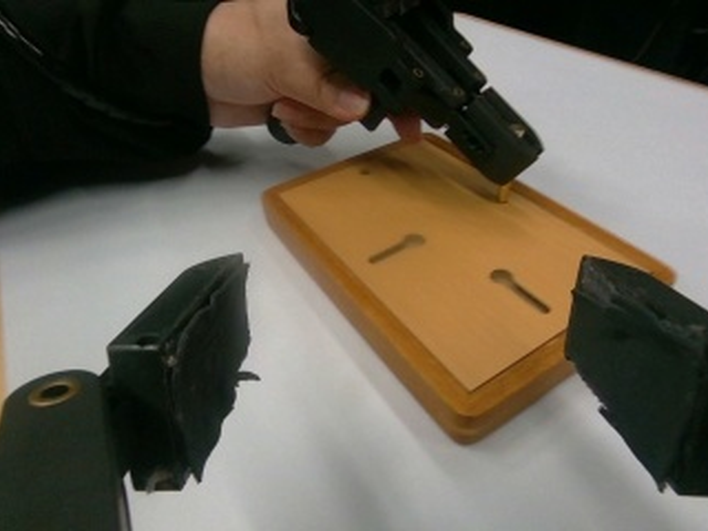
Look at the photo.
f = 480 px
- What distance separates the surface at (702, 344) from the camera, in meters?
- The surface at (702, 344) sits about 0.066 meters away.
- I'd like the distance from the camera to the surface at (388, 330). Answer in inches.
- Somewhere near 7.6 inches.
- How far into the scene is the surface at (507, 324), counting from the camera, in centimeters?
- 19.0 centimeters from the camera.
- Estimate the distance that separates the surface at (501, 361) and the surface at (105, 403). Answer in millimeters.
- My estimate is 144 millimeters.
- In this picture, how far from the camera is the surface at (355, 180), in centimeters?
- It's roughly 27.4 centimeters from the lens.
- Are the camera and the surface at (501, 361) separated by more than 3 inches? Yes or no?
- yes
